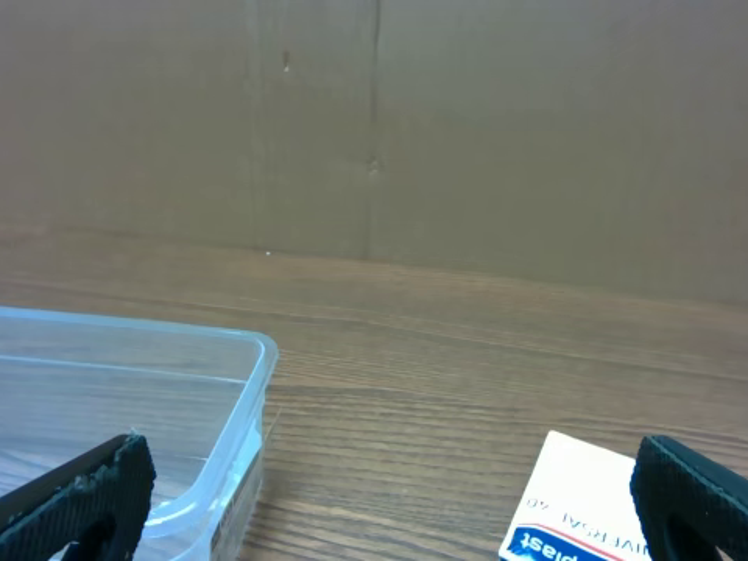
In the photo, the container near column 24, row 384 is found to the left of the gripper.
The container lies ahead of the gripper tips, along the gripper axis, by 19.4 centimetres.
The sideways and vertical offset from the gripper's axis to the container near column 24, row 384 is 23.6 centimetres to the left and 12.6 centimetres down.
